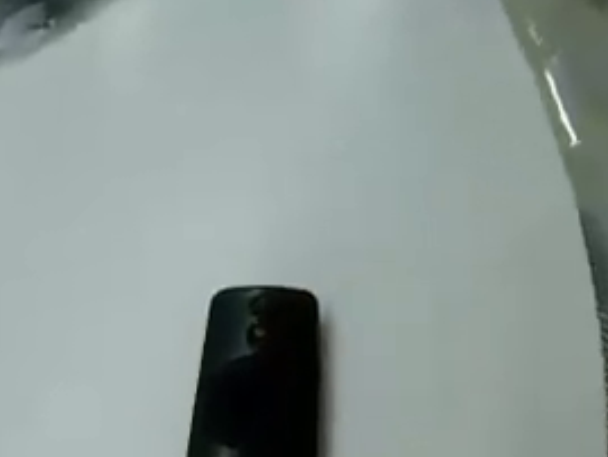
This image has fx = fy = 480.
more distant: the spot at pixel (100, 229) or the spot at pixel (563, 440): The spot at pixel (100, 229)
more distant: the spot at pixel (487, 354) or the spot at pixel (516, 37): The spot at pixel (516, 37)
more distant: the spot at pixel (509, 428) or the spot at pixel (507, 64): The spot at pixel (507, 64)
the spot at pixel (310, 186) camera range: 22.4 cm
